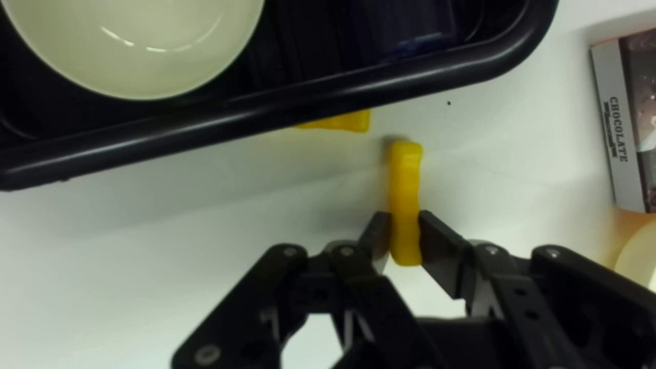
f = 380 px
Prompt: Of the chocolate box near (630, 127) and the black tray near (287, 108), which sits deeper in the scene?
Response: the chocolate box

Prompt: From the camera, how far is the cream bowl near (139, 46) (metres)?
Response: 0.144 metres

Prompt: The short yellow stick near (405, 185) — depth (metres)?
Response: 0.157 metres

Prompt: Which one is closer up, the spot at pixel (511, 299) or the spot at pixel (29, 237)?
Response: the spot at pixel (511, 299)

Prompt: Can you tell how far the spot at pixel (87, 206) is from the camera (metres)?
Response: 0.159 metres

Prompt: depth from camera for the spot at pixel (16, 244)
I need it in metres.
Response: 0.160 metres

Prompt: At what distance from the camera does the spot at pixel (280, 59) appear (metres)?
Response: 0.155 metres

